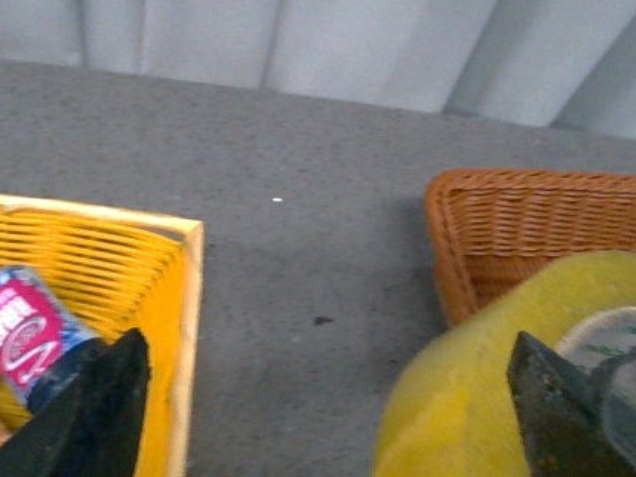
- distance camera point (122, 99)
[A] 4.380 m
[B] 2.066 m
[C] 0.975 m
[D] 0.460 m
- [D] 0.460 m
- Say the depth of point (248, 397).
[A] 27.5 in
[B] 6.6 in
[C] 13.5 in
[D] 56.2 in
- [C] 13.5 in
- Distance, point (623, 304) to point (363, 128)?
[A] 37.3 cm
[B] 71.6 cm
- [A] 37.3 cm
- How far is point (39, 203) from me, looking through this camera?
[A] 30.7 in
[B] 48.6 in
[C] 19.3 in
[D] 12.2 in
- [D] 12.2 in
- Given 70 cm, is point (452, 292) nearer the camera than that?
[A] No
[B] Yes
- [B] Yes
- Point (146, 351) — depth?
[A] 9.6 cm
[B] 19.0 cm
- [A] 9.6 cm
